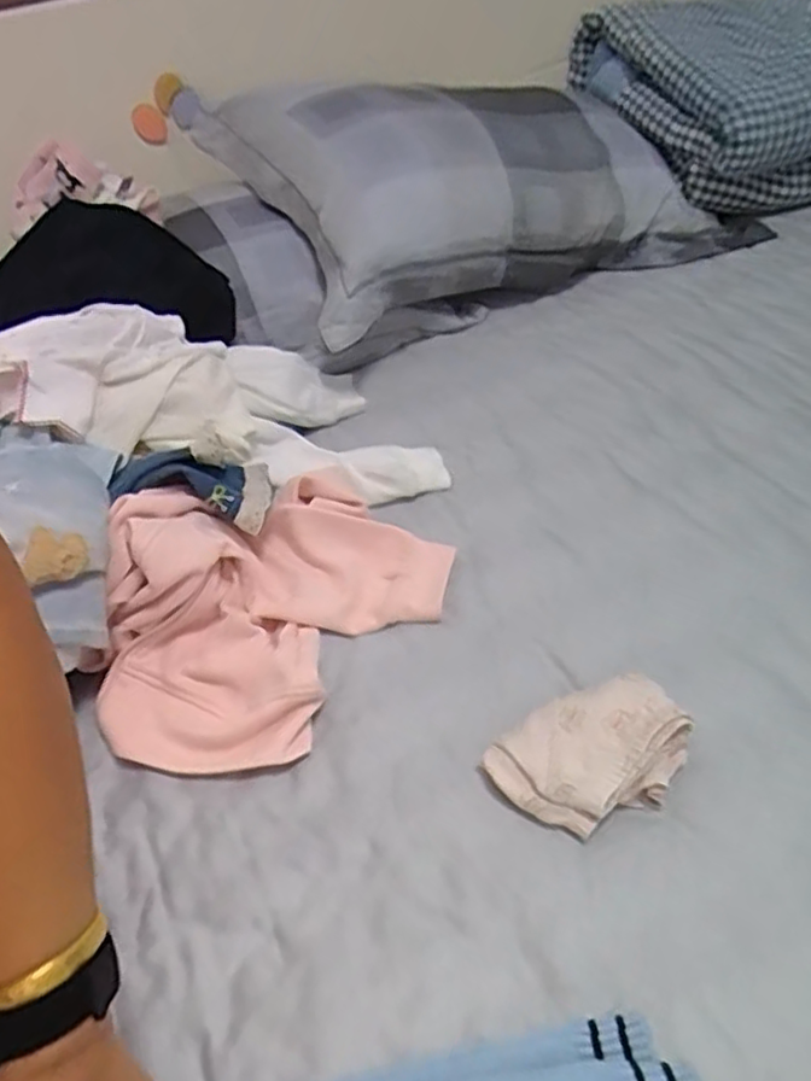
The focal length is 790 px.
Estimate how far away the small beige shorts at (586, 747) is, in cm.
56.6
